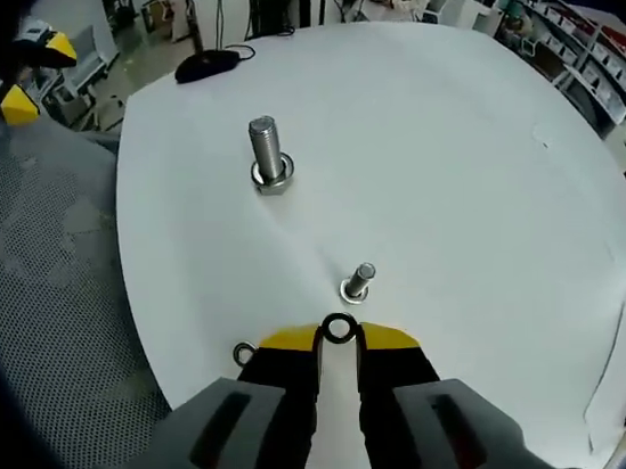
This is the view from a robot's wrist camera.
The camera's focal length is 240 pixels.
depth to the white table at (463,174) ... 21 cm.
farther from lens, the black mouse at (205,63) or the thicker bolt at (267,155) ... The black mouse.
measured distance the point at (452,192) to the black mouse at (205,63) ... 39 cm.
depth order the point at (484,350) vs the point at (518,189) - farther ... The point at (518,189).
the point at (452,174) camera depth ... 21 cm.
